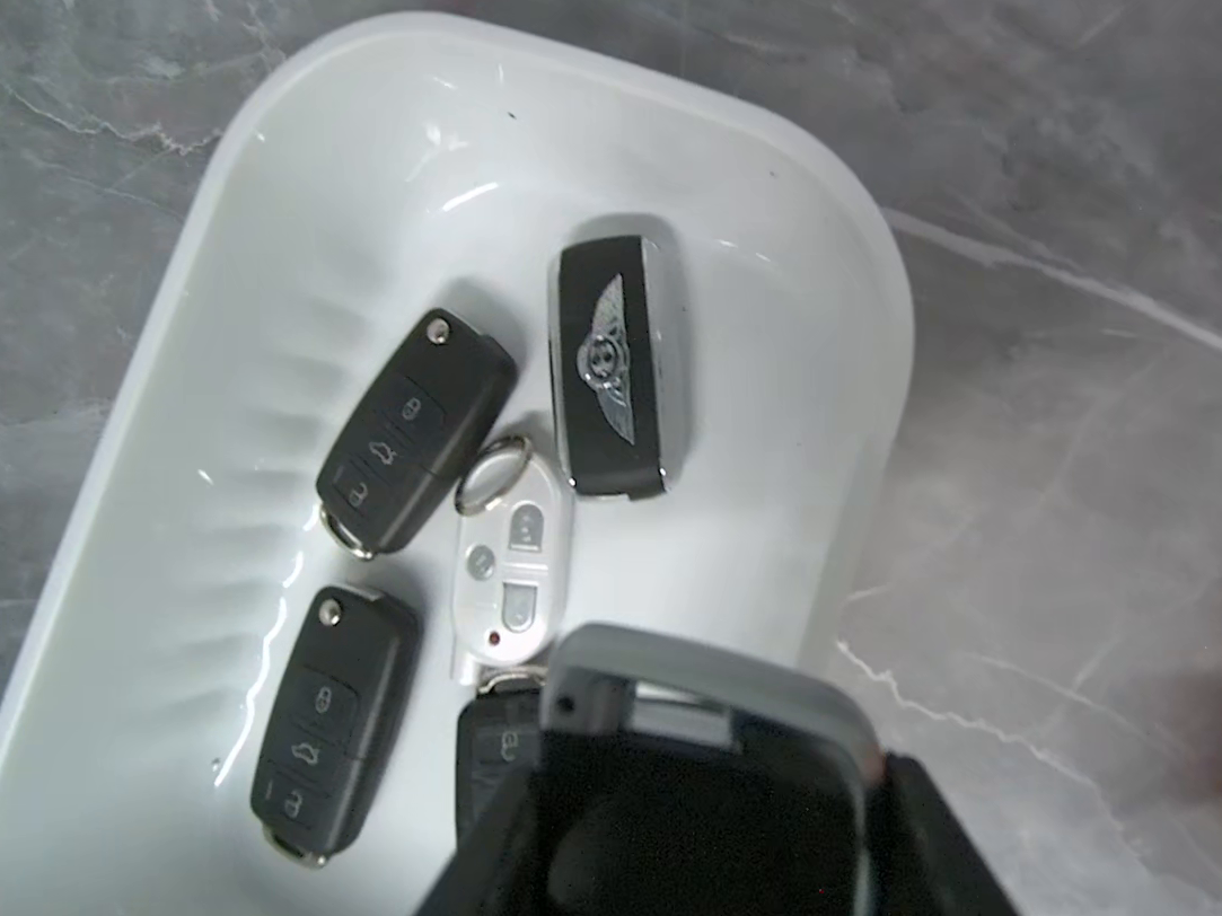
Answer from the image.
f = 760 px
Suppose a detector swapped the horizontal pixel positions of the winged badge and the black car key seen at (412, 437), with x growing rightward. Would the x-value it gives the black car key seen at (412, 437) be too small or too large?
(1) too small
(2) too large
Answer: (2)
When the winged badge is pulled away from the black car key seen at (412, 437), which side of the winged badge goes first, left or right?
(1) left
(2) right
Answer: (2)
